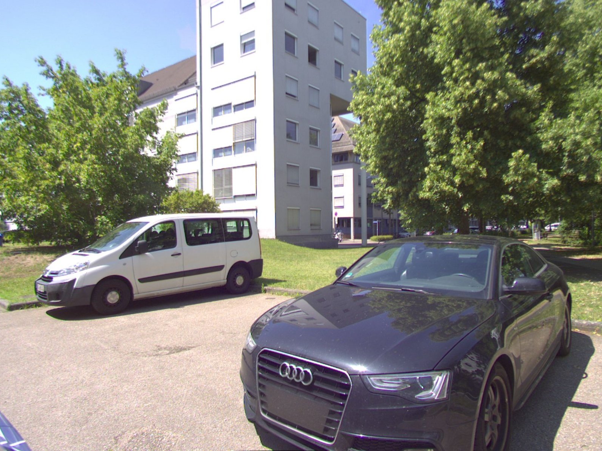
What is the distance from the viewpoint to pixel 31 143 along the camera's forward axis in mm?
14337

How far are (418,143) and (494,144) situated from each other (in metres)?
2.26

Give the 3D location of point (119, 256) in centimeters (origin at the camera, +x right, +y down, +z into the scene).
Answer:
(-342, 57, 694)

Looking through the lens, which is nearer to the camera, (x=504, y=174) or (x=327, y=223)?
(x=504, y=174)

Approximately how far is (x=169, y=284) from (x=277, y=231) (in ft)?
59.0

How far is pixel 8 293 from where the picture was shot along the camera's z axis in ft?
27.8

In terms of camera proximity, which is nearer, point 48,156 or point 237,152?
point 48,156

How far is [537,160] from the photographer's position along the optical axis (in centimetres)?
1013

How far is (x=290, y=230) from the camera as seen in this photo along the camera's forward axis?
26.4 metres

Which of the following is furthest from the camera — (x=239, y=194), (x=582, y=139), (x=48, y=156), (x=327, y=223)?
(x=327, y=223)

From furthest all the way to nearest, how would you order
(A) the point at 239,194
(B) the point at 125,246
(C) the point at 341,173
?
(C) the point at 341,173, (A) the point at 239,194, (B) the point at 125,246

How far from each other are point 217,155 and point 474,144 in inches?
868

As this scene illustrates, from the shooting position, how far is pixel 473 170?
9.89m

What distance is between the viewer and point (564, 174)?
10.8 m

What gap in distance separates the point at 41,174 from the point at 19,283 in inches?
184

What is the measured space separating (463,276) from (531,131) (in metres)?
7.94

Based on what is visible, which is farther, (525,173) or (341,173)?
(341,173)

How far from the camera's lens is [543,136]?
989cm

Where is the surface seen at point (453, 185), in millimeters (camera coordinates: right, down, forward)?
(4366, -1125, 10969)

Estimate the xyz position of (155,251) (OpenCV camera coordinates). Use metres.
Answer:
(-2.93, 0.50, 7.40)

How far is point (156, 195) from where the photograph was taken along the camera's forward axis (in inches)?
578

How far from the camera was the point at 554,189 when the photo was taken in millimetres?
9804

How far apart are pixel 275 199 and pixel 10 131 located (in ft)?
48.8
